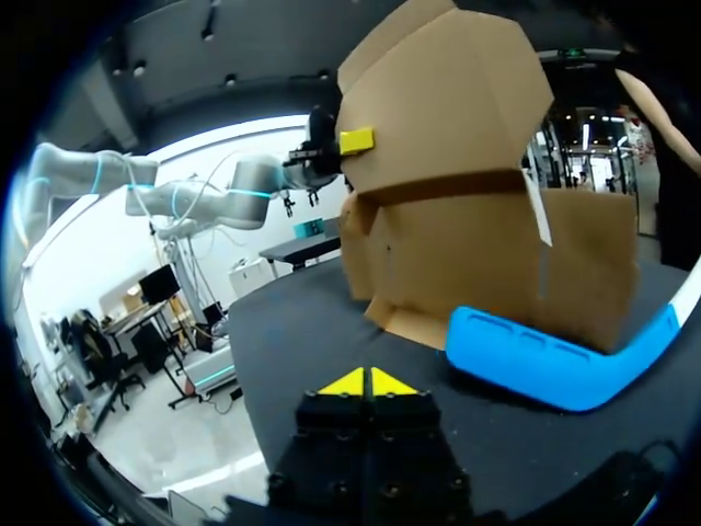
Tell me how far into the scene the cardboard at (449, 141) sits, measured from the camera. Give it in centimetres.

13.5 centimetres.

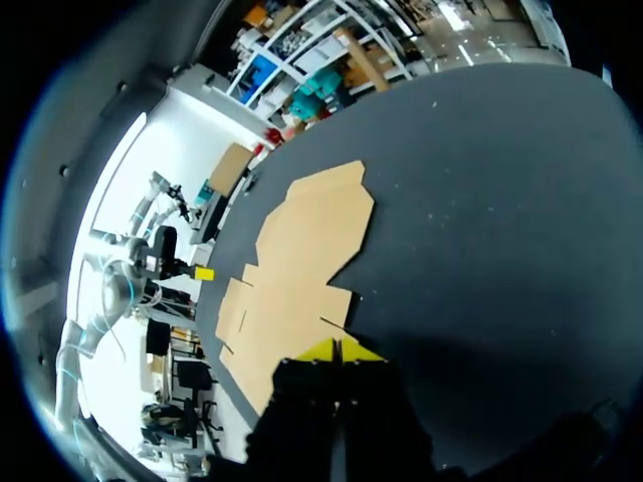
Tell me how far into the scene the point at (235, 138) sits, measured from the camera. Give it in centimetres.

281.7 centimetres.

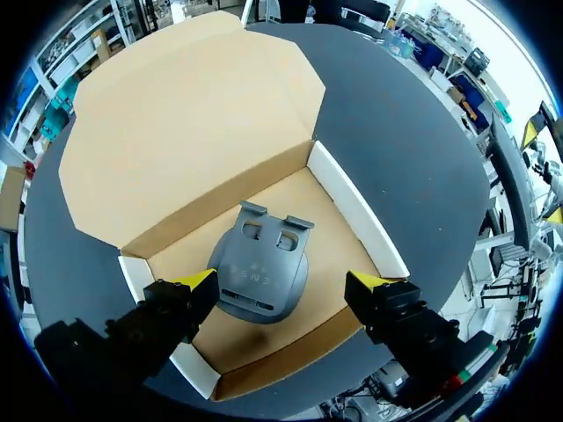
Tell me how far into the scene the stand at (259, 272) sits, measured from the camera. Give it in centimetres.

12.9 centimetres.

